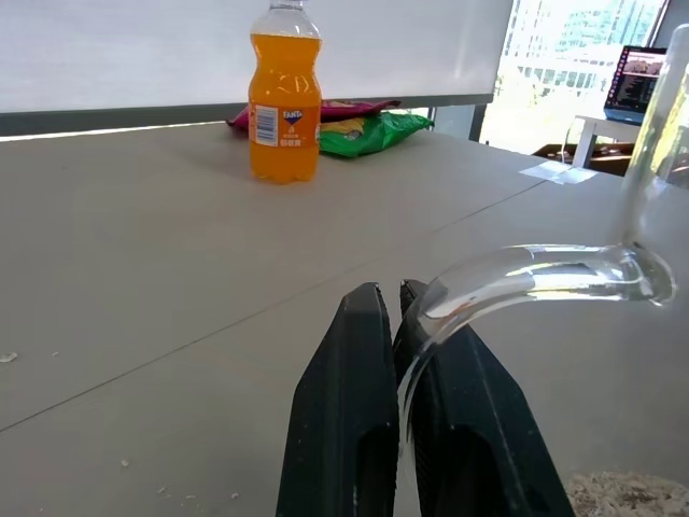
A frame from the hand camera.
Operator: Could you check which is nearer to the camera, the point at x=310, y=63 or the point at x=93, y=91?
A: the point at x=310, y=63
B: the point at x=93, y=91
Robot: A
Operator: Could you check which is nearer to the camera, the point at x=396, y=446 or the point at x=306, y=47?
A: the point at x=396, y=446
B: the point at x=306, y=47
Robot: A
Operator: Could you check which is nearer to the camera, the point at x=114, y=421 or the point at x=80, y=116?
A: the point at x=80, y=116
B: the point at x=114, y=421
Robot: B
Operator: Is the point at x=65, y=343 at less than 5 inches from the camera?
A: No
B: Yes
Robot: A
